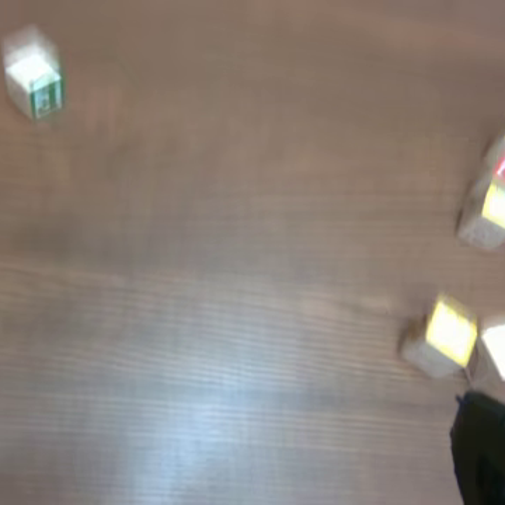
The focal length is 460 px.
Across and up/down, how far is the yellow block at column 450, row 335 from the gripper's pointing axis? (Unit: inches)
right by 6.0 inches / down by 3.9 inches
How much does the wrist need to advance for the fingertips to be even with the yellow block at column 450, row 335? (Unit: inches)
~6.4 inches
